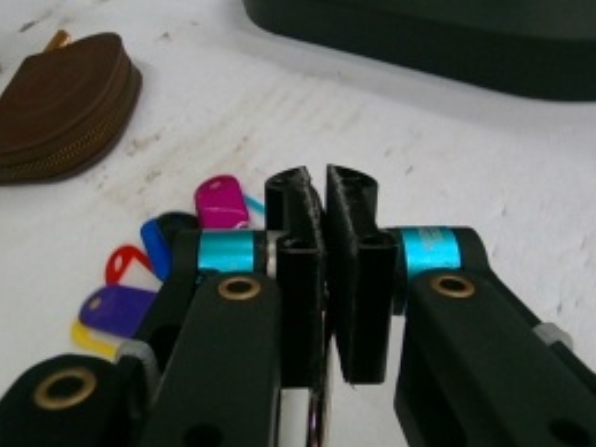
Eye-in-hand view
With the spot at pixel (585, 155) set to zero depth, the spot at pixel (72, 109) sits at 6.4 cm.
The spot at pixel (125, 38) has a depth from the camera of 36.4 cm.
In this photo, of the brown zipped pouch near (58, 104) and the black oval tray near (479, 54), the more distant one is the brown zipped pouch.
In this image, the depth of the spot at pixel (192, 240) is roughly 9.5 cm.
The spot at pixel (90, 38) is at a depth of 31.7 cm.
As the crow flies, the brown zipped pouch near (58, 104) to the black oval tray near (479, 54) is 21.6 cm.
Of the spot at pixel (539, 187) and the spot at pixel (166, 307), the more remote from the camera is the spot at pixel (539, 187).
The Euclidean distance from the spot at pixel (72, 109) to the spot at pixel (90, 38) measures 8.1 cm.
